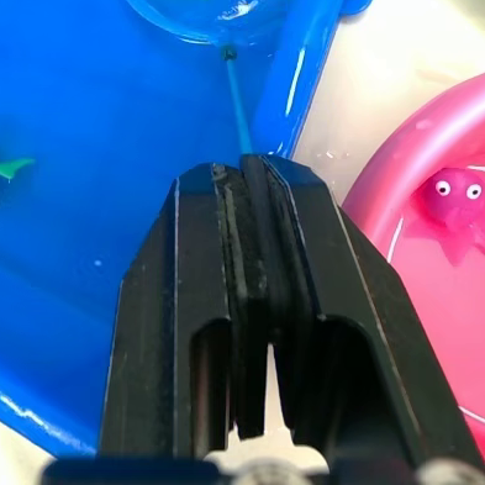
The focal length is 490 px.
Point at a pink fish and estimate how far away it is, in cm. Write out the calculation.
Location: (453, 198)
Opposite edges: (441, 248), (483, 182)
Apparent size = √((483 − 441)² + (248 − 182)²) = 78 px
Real size ≈ 2.5 cm
Depth = focal length × real size / apparent size = 490 × 2.5 / 78 = 15.7 cm
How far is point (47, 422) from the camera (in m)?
0.119
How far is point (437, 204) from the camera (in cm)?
15.2
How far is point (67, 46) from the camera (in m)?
0.201
